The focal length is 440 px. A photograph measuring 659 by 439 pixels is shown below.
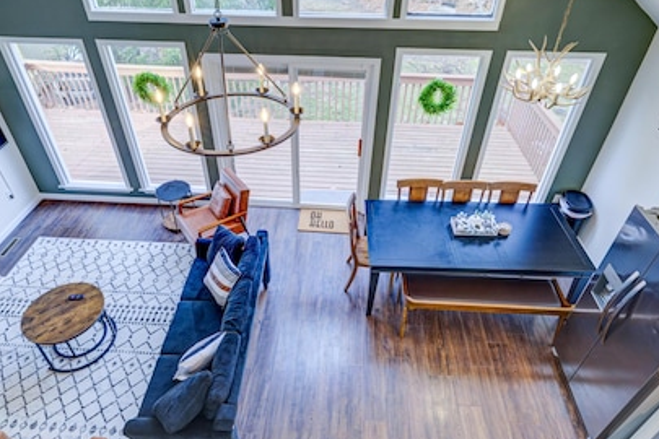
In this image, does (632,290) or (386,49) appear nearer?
(632,290)

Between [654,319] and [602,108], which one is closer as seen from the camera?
[654,319]

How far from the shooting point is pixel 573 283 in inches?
185

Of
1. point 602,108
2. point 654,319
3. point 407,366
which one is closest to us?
point 654,319

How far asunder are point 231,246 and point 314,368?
1.45 m

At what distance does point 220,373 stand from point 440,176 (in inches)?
163

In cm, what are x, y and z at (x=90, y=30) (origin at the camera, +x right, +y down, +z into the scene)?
(-268, -212, 493)

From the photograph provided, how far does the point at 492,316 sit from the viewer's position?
15.8ft

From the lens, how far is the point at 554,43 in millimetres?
4724

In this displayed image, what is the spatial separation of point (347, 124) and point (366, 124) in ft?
1.27

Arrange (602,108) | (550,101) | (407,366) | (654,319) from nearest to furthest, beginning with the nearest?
1. (654,319)
2. (550,101)
3. (407,366)
4. (602,108)

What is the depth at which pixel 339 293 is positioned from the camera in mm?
5049

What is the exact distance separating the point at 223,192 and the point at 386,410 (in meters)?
3.02

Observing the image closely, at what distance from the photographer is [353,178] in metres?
6.25

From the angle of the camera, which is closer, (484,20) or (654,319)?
(654,319)

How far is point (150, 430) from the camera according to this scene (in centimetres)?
314

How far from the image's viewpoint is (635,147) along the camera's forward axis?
477 cm

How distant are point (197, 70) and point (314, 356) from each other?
2.93m

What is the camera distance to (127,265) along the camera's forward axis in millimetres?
5297

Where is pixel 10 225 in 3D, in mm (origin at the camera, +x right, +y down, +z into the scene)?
(-4240, 76, 5813)

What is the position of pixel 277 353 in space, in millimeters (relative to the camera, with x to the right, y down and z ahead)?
(-525, 1346, 4400)

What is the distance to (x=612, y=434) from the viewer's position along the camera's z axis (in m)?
3.57

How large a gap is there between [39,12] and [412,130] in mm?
4601
